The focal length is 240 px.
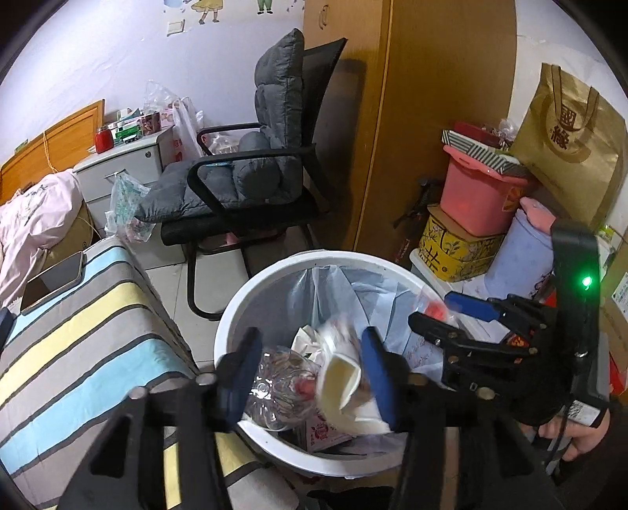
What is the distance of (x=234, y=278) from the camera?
3.125 ft

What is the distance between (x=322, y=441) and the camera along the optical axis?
209 mm

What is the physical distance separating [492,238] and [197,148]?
1184mm

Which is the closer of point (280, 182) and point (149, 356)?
point (149, 356)

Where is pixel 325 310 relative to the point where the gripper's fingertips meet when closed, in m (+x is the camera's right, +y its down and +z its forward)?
(0.021, 0.019, 0.193)

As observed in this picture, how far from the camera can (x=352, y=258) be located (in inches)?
11.44

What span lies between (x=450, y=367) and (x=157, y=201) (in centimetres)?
63.9

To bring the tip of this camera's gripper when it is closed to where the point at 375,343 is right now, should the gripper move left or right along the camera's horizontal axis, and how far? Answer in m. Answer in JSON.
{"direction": "right", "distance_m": 0.029}

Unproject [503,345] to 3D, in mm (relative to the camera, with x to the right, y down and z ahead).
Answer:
(122, 48, 112)

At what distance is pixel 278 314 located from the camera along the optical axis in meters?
0.279

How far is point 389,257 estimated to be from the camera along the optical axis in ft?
2.653

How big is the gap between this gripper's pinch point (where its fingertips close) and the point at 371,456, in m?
0.113

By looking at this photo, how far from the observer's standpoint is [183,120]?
0.798m

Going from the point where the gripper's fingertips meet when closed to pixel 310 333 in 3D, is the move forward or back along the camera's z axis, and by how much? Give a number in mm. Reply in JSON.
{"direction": "forward", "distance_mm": 163}

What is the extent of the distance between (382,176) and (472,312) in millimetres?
500

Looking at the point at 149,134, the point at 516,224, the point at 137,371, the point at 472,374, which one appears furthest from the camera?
the point at 149,134

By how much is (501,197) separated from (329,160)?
543mm

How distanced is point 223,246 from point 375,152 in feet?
2.640

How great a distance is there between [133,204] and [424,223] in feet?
3.298

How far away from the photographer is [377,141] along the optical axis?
1.688 ft

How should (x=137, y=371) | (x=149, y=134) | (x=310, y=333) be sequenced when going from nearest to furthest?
(x=137, y=371) → (x=310, y=333) → (x=149, y=134)

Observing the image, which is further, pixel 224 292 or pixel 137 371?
pixel 224 292

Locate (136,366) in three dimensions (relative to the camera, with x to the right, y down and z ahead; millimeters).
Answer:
(-160, 88, 166)

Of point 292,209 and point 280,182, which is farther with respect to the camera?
point 292,209

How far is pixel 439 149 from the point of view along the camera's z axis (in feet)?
1.814

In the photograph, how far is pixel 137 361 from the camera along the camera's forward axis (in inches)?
6.70

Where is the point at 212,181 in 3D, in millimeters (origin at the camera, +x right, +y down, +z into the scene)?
(-265, -239, 581)
